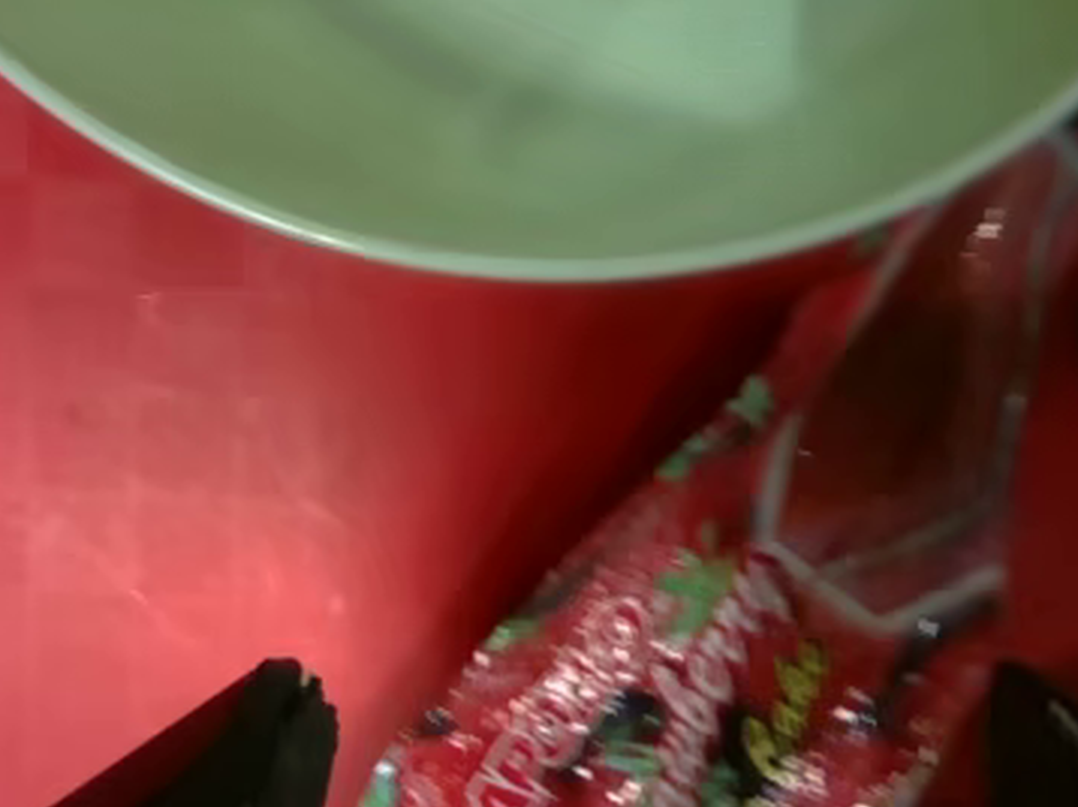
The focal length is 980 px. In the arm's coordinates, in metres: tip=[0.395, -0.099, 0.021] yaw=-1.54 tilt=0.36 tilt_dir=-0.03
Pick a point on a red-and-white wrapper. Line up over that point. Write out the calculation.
Red-and-white wrapper: at (685, 694)
Where the gripper would land: (645, 618)
Gap right in the image ≈ 0.005 m
Gap up in the image ≈ -0.010 m
Image right, in the arm's axes = (cos(yaw), sin(yaw)) = (cos(-1.54), sin(-1.54)) = (0.031, -1.000)
Image up, in the arm's axes = (-sin(yaw), cos(yaw)) = (1.000, 0.031)
Move = gap right × image right + gap up × image up = 0.005 × (0.031, -1.000) + (-0.010) × (1.000, 0.031) = (-0.010, -0.005) m
New position = tip + move = (0.395, -0.099) + (-0.010, -0.005) = (0.385, -0.104) m
Length of the move = √((-0.010)² + (-0.005)²) = 0.011 m
Lined up before the move (within 0.02 m)? 0.011 < 0.02, so yes
